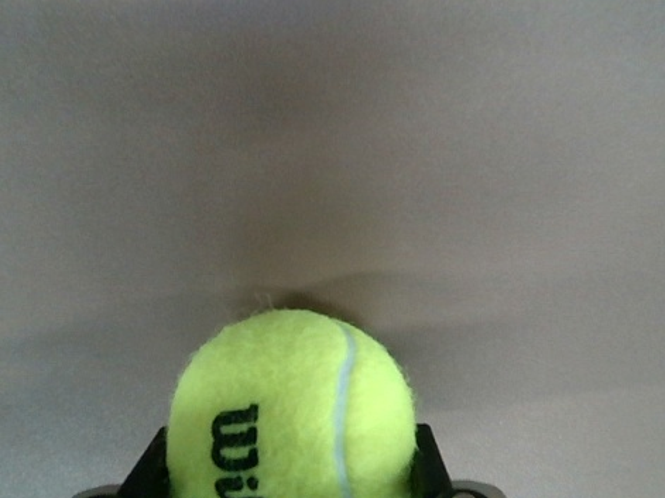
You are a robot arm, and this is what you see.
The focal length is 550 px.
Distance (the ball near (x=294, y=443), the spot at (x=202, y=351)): 3.7cm
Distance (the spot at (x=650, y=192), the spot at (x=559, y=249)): 2.7cm
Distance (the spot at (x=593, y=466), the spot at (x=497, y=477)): 3.4cm
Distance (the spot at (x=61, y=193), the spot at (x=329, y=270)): 7.4cm
